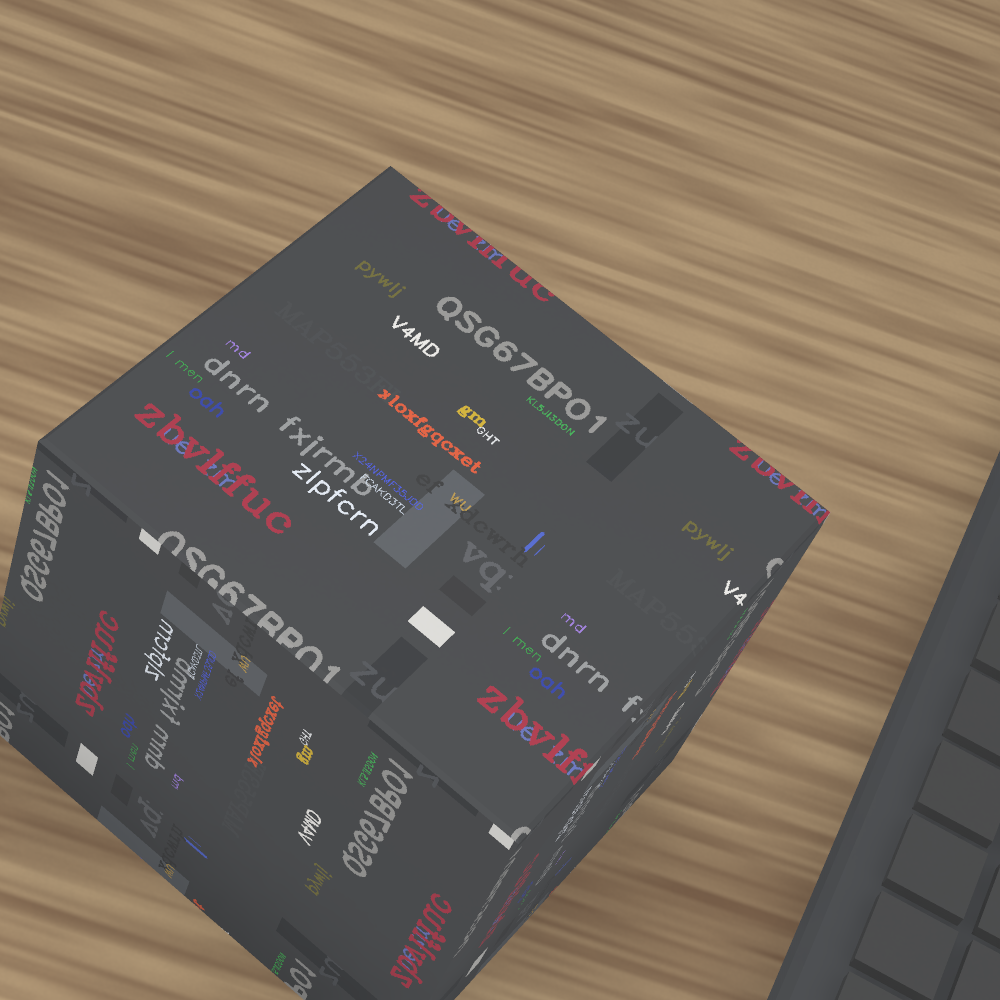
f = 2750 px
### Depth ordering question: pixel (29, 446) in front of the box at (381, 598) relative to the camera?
No.

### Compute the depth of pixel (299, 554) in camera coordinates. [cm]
43.0

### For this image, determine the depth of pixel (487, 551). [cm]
44.0

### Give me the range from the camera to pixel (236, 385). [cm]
44.6

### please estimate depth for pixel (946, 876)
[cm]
51.5

